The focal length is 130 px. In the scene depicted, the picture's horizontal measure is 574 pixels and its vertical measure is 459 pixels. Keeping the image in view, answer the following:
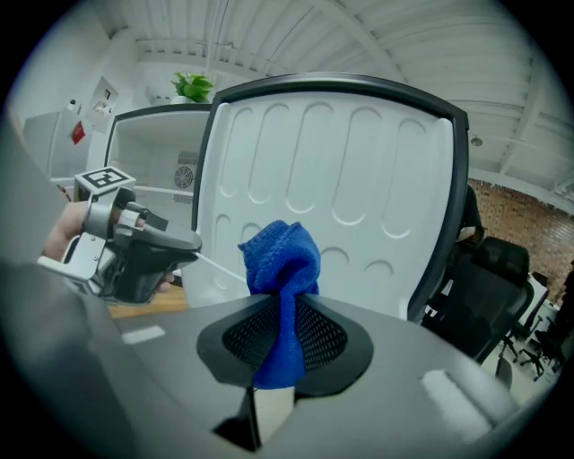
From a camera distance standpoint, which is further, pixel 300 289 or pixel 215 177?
pixel 215 177

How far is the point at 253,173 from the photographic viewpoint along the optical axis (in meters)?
0.18

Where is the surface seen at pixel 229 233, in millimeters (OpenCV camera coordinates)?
(-99, 12, 213)

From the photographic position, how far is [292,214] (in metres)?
0.17

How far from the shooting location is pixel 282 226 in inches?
4.22

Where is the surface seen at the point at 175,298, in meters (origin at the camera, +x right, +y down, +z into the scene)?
(-0.302, 0.192, 0.270)

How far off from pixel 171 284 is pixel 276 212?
40.2cm

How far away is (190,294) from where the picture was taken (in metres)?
0.21

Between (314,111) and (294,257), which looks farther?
(314,111)

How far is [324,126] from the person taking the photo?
13.9 centimetres

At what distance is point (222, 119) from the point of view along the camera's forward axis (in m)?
0.18

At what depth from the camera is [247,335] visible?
2.49 inches

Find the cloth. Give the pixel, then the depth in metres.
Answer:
(280,264), 0.097 metres

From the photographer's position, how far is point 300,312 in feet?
0.29

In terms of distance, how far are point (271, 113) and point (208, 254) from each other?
0.26 m

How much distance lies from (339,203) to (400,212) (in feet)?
0.23

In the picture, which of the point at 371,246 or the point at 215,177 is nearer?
the point at 371,246

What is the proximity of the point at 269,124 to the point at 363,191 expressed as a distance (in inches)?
6.10
